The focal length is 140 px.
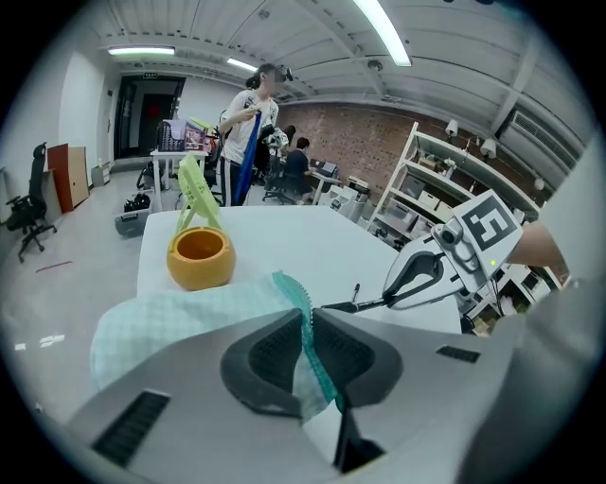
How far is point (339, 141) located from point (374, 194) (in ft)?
4.262

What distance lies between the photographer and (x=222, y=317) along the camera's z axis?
0.494 feet

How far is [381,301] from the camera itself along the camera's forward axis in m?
0.180

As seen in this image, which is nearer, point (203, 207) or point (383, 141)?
point (203, 207)

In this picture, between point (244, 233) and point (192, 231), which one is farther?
point (244, 233)

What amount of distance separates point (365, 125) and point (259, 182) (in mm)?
2557

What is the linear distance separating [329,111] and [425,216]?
9.286 ft

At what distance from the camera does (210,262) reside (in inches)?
6.17

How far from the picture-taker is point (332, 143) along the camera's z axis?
2556 millimetres

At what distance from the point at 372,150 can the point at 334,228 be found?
2480 mm

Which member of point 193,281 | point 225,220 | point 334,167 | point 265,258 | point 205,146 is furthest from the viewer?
point 334,167

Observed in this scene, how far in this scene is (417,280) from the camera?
1.215 ft

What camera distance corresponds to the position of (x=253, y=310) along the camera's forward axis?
6.49 inches

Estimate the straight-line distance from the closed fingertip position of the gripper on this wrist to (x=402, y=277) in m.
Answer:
0.158

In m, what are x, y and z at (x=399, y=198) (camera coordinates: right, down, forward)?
(1.366, -0.621, 1.745)

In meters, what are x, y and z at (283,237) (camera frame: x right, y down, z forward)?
(-0.046, -0.010, 0.353)

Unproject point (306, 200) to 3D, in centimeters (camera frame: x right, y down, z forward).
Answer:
(8.3, -81.2, 275.6)

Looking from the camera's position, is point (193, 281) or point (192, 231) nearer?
point (193, 281)

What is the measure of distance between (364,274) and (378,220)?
1.798m

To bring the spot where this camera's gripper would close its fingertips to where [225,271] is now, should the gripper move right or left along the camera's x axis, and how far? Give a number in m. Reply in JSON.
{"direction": "left", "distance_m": 0.113}

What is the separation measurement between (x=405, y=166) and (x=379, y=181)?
50.0 cm

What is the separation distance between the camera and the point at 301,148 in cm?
213.2

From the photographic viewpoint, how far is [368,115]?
1.945 m

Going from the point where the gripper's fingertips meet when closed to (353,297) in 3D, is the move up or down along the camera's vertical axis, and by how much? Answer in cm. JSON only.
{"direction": "down", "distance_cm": 5.3}

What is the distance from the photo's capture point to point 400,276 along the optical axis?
7.06 inches

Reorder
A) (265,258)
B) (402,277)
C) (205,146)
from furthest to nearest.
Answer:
(205,146), (265,258), (402,277)

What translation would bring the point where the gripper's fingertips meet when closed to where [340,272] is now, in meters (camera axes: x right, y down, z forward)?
(0.077, 0.015, 0.197)
